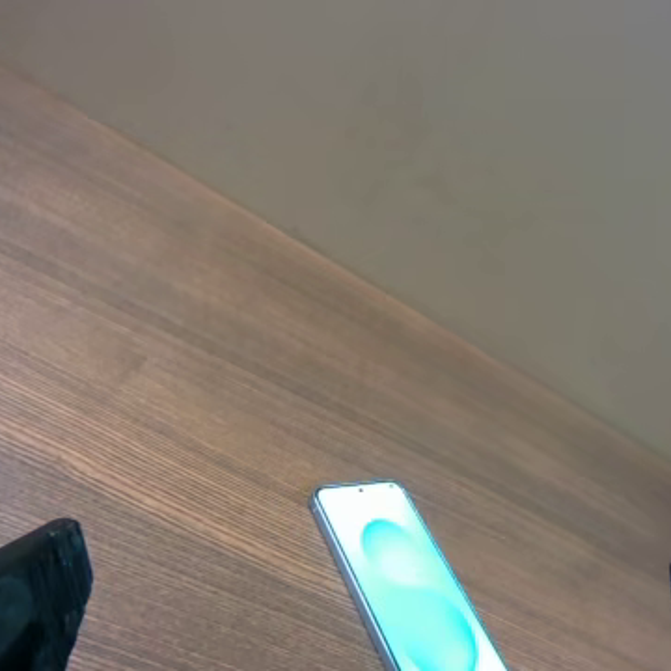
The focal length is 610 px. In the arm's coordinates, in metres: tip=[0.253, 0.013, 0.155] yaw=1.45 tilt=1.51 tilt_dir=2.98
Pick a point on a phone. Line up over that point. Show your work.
Phone: pixel (420, 617)
Spot straight below the gripper: below the image
Gap right in the image ≈ 0.125 m
Gap up in the image ≈ 0.132 m
Image right, in the arm's axes = (cos(yaw), sin(yaw)) = (cos(1.45), sin(1.45)) = (0.121, 0.993)
Image up, in the arm's axes = (-sin(yaw), cos(yaw)) = (-0.993, 0.121)
Move = gap right * image right + gap up * image up = 0.125 * (0.121, 0.993) + 0.132 * (-0.993, 0.121) = (-0.116, 0.140) m
New position = tip + move = (0.253, 0.013) + (-0.116, 0.140) = (0.137, 0.153) m
Length of the move = sqrt((-0.116)^2 + 0.140^2) = 0.182 m
Lined up already (within 0.02 m)? 0.182 >= 0.02, so no
